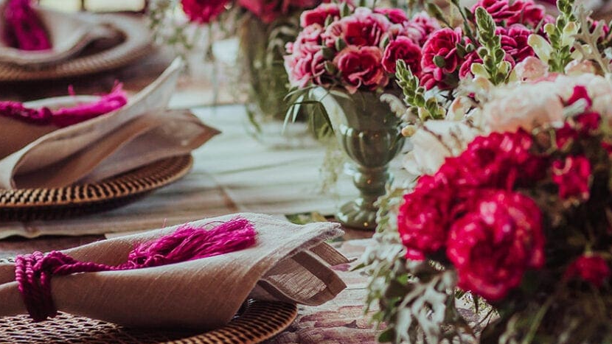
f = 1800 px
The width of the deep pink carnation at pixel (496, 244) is eight centimetres.
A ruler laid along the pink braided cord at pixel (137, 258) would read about twenty-one centimetres.
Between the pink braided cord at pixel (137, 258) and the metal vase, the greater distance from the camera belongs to the metal vase.
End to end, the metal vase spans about fourteen centimetres.
